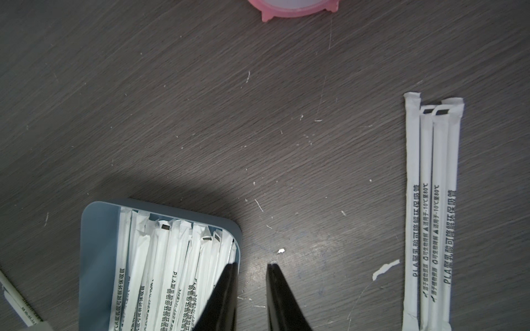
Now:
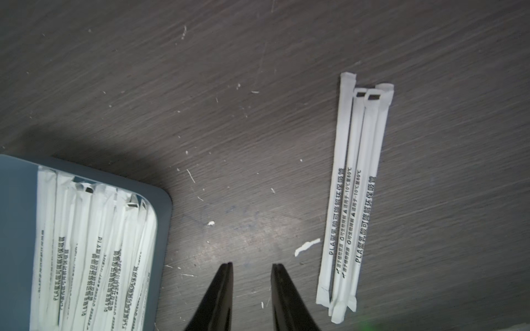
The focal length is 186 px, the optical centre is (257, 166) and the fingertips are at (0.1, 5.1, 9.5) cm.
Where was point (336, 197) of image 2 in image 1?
[414, 215]
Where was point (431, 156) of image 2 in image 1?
[514, 163]
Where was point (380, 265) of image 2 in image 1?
[473, 285]
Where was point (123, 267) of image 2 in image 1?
[198, 301]
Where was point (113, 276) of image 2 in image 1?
[187, 311]
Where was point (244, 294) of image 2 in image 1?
[320, 324]
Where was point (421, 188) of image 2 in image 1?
[508, 198]
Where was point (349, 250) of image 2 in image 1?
[436, 270]
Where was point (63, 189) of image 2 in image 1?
[140, 228]
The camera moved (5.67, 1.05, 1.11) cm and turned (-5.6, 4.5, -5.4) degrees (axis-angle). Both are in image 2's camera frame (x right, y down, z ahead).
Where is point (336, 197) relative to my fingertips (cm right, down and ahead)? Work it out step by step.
Same point in image 1: (414, 215)
Lens distortion: small
With the camera's turn undone = (414, 215) rotated by (5.6, -4.5, 5.4) degrees = (383, 206)
Shift in x = 383 - 336 = 47 px
Pixels from centre = 383 - 257 = 126 px
Depth = (focal length * move right - pixels from centre * move ahead) / shift = (186 * 5.67 - 126 * 1.11) / 47 = (1054.62 - 139.86) / 47 = 914.76 / 47 = 19.5 cm
Right of the camera: about 8.2 cm
Down from the camera: about 3.0 cm
From the fingertips = (right, down, depth) - fingertips = (8.2, 3.0, 19.5) - (0.1, 5.1, 9.5) = (8.1, -2.1, 10.0) cm
Between the fingers? no
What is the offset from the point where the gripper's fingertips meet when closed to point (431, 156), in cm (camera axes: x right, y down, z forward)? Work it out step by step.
Same point in image 1: (514, 163)
Lens distortion: small
With the camera's turn undone = (514, 163) rotated by (5.6, -4.5, 5.4) degrees = (476, 167)
Shift in x = 476 - 431 = 45 px
Pixels from centre = 476 - 257 = 219 px
Depth = (focal length * move right - pixels from centre * move ahead) / shift = (186 * 5.67 - 219 * 1.11) / 45 = (1054.62 - 243.09) / 45 = 811.53 / 45 = 18.0 cm
Right of the camera = (x - centre x) * depth / focal length = (431 - 257) * 18.0 / 186 = 16.8 cm
Down from the camera = (y - centre y) * depth / focal length = (156 - 166) * 18.0 / 186 = -1.0 cm
From the fingertips = (right, down, depth) - fingertips = (16.8, -1.0, 18.0) - (0.1, 5.1, 9.5) = (16.7, -6.1, 8.5) cm
Between the fingers? no
